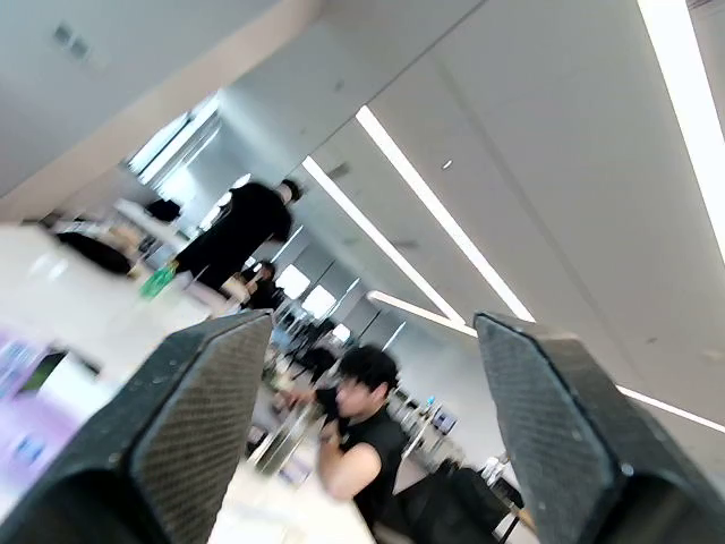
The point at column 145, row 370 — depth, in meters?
0.061
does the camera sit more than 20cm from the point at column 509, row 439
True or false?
false
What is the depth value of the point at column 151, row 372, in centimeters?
6.0
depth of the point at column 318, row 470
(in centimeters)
102.6
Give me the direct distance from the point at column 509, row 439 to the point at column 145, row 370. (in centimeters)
7.9
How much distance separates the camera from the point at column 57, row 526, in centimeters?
4.1
